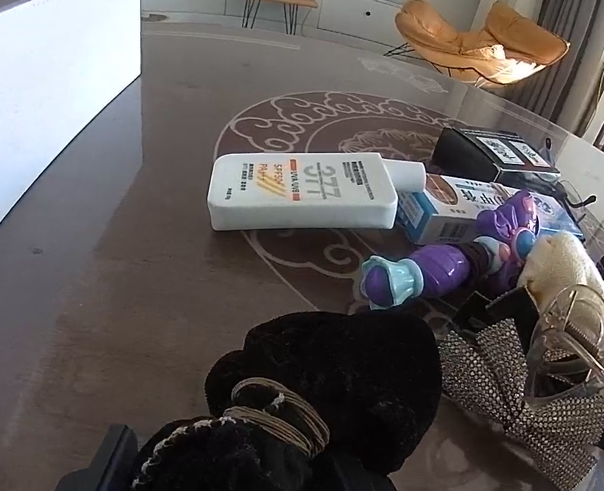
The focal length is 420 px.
Does the purple toy at 437,265 fall at a range of less than 5 inches from the camera? Reply YES or NO.
NO
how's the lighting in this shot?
Daylight, with bright sun on the chair
How much farther from the viewer is point 439,179 than point 11,15? (Unit: inches)
3.9 inches
Between the white bottle at 300,192 and the rhinestone bow at 504,402, what's closest to the camera?
the rhinestone bow
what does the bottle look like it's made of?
Plastic
how far the white bottle at 300,192 from the rhinestone bow at 504,402
(Unit: inches)
4.8 inches
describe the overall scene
A cluttered brown tabletop with a decorative pattern holds a white bottle lying on its side, a couple of boxes, a purple and teal toy and a sparkly bow. A black fuzzy item with a tan cord-like band sits in the foreground. An orange-tan chair and grey curtains are visible in the background.
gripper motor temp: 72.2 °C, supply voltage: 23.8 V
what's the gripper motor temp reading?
72.2 °C
